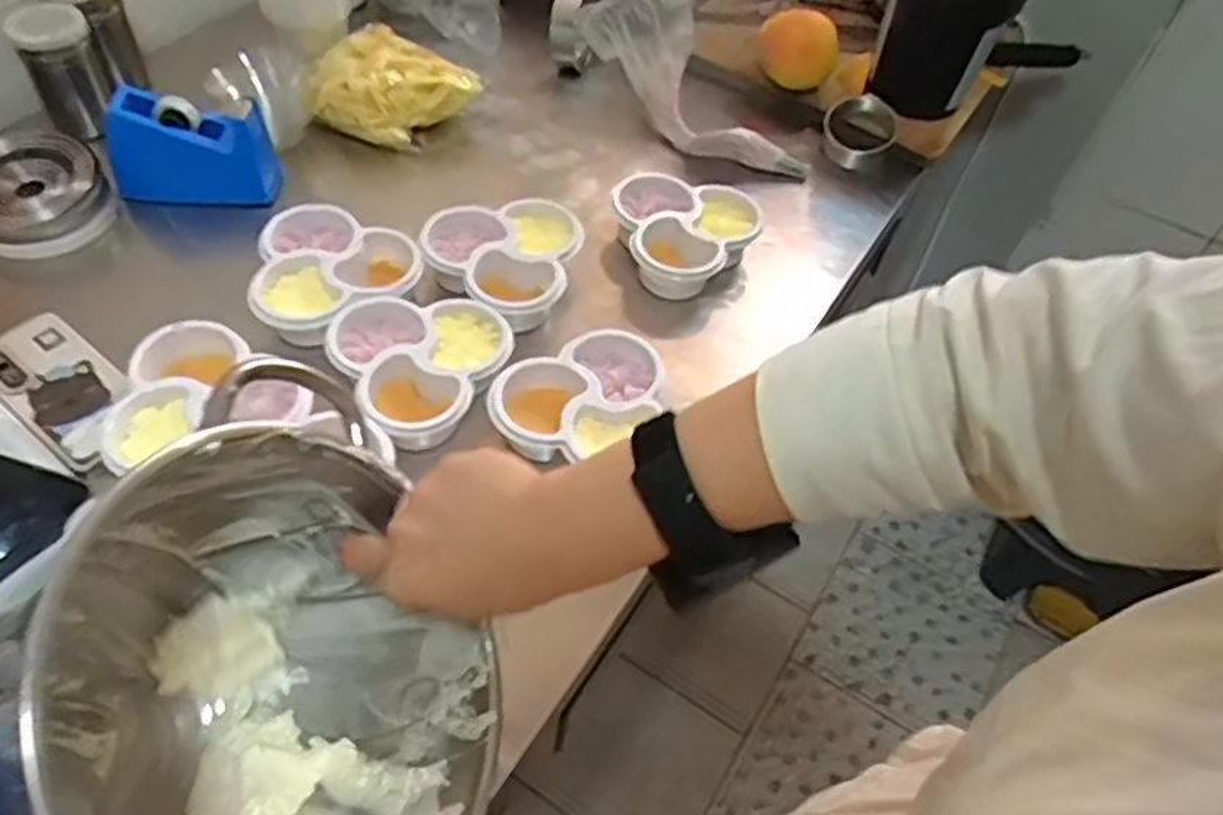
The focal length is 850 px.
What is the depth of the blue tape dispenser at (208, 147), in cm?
79.9
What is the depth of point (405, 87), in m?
0.857
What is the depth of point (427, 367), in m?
0.673
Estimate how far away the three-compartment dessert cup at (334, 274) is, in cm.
74.7
